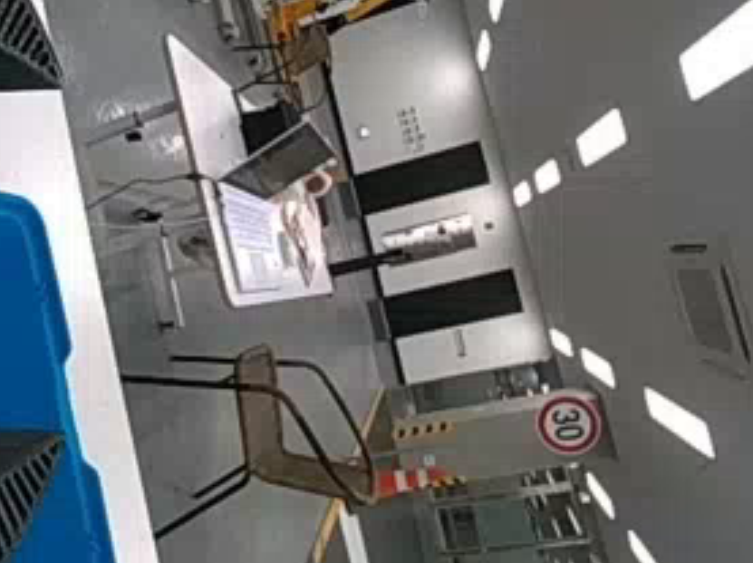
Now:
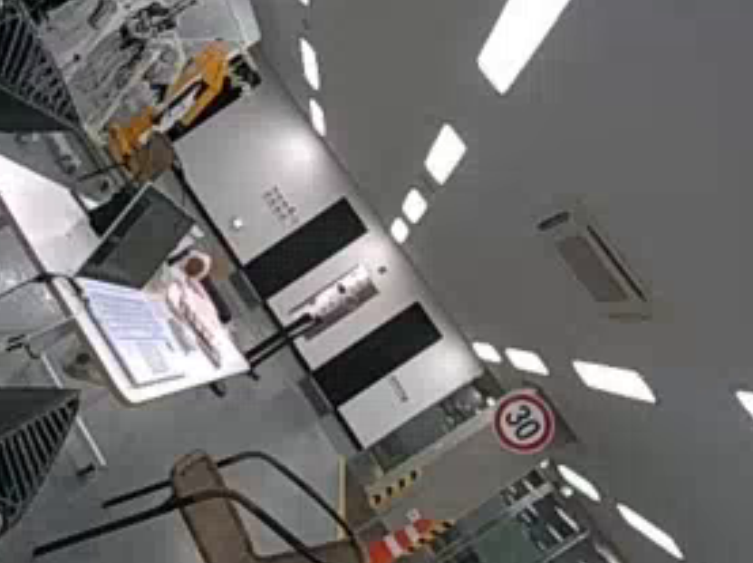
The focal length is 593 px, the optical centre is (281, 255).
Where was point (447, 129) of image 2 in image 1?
[614, 114]
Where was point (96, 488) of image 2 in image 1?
[170, 342]
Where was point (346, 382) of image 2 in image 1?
[412, 319]
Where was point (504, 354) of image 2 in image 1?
[577, 352]
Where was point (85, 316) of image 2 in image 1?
[217, 220]
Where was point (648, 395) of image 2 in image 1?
[708, 450]
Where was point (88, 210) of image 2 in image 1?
[242, 113]
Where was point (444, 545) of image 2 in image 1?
[446, 495]
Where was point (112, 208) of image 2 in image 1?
[264, 121]
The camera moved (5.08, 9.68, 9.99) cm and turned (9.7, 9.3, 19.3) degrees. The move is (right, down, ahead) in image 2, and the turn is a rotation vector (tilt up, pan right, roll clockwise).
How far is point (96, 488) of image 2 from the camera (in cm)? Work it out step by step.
In image 1: (170, 342)
Lens distortion: small
With the camera's turn undone = (170, 342) rotated by (-9.7, -9.3, -19.3) degrees = (117, 505)
Shift in x = 117 - 96 = 21 px
Pixels from centre = 117 - 281 = -164 px
Depth = (focal length * move right - pixels from centre * move ahead) / shift = (593 * 5.08 - (-164) * 9.99) / 21 = (3012.44 - (-1638.36)) / 21 = 4650.8 / 21 = 221.5 cm
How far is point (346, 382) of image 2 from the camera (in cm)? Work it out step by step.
In image 1: (412, 319)
Lens distortion: small
With the camera's turn undone = (412, 319) rotated by (-9.7, -9.3, -19.3) degrees = (348, 387)
Shift in y = 387 - 382 = 5 px, too small to triangulate
Estimated depth ≈ 945.3 cm
